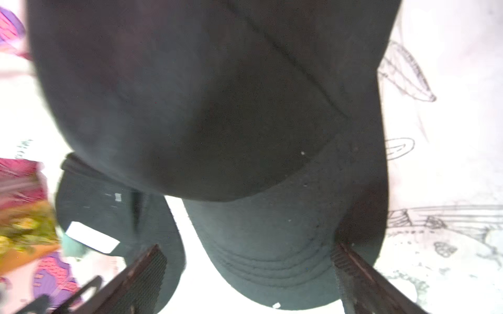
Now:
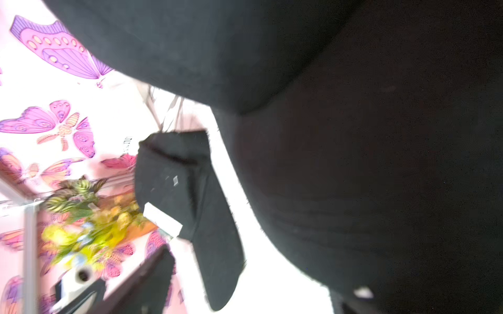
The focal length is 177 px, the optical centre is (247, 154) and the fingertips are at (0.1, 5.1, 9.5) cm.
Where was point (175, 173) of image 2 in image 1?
[117, 189]
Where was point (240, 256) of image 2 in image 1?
[182, 259]
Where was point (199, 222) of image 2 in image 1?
[140, 236]
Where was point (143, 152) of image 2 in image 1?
[72, 167]
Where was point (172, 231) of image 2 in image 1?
[105, 249]
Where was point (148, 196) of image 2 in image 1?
[77, 214]
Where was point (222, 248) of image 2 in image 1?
[165, 255]
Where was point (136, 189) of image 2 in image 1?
[60, 207]
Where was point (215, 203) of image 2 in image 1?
[159, 215]
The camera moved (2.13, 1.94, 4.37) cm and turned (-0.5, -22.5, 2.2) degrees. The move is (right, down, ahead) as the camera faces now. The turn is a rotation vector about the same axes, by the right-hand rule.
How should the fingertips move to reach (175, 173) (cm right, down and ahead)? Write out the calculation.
In image 1: (117, 189)
Lens distortion: small
With the camera's turn undone = (117, 189) rotated by (0.5, 22.5, -2.2) degrees = (205, 185)
Parallax in x = 205 - 175 = 30 px
Pixels from centre = 205 - 247 = -42 px
Depth = (focal length * move right - pixels from centre * move ahead) / parallax = (177 * 2.13 - (-42) * 4.37) / 30 = (377.01 - (-183.54)) / 30 = 560.55 / 30 = 18.7 cm
Right of the camera = (x - centre x) * depth / focal length = (175 - 247) * 18.7 / 177 = -7.6 cm
Down from the camera = (y - centre y) * depth / focal length = (173 - 154) * 18.7 / 177 = 2.0 cm
From the fingertips = (right, down, depth) - fingertips = (-7.6, 2.0, 18.7) - (0.1, 5.1, 9.5) = (-7.7, -3.1, 9.2) cm
Between the fingers? no
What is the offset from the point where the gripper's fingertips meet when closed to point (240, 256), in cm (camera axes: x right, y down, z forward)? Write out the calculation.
In image 1: (182, 259)
Lens distortion: small
With the camera's turn undone = (182, 259) rotated by (0.5, 22.5, -2.2) degrees = (258, 252)
Parallax in x = 258 - 240 = 18 px
Pixels from centre = 258 - 247 = 11 px
Depth = (focal length * move right - pixels from centre * move ahead) / parallax = (177 * 2.13 - 11 * 4.37) / 18 = (377.01 - 48.07) / 18 = 328.94 / 18 = 18.3 cm
Right of the camera ~ -0.7 cm
Down from the camera ~ 9.9 cm
From the fingertips = (right, down, depth) - fingertips = (-0.7, 9.9, 18.3) - (0.1, 5.1, 9.5) = (-0.8, 4.8, 8.8) cm
Between the fingers? no
